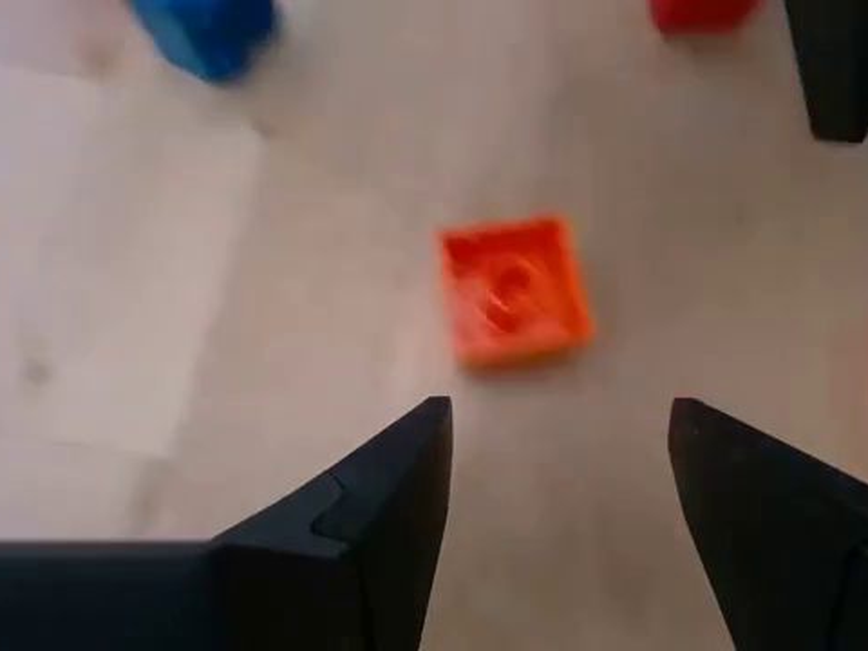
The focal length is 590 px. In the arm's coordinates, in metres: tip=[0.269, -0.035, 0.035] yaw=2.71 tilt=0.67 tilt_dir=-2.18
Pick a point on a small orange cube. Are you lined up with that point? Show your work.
Small orange cube: at (510, 293)
Going straight down, the gripper lands at: (525, 456)
Gap right in the picture ≈ -0.006 m
Gap up in the picture ≈ 0.036 m
Picture right, in the arm's axes = (cos(yaw), sin(yaw)) = (cos(2.71), sin(2.71)) = (-0.908, 0.418)
Picture up, in the arm's axes = (-sin(yaw), cos(yaw)) = (-0.418, -0.908)
Move = gap right × picture right + gap up × picture up = -0.006 × (-0.908, 0.418) + 0.036 × (-0.418, -0.908) = (-0.010, -0.035) m
Target = tip + move = (0.269, -0.035) + (-0.010, -0.035) = (0.259, -0.070) m
Length of the move = √((-0.010)² + (-0.035)²) = 0.036 m
Lined up (within 0.02 m)? 0.036 ≥ 0.02, so no
